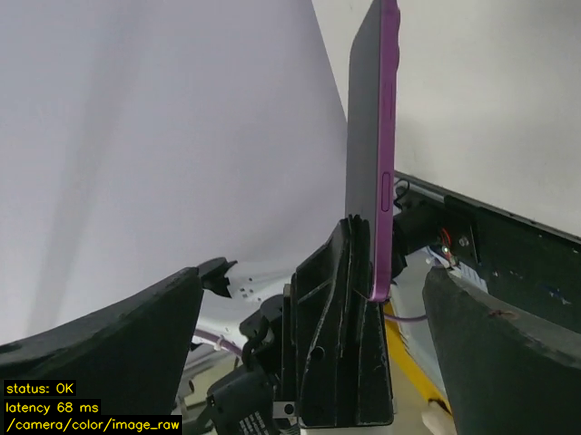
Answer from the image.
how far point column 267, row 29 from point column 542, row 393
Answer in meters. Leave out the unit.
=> 0.769
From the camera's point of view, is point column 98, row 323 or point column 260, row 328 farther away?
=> point column 260, row 328
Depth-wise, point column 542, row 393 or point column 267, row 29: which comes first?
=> point column 542, row 393
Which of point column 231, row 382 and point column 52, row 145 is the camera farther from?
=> point column 52, row 145
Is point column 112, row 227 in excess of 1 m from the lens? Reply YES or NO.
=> NO.
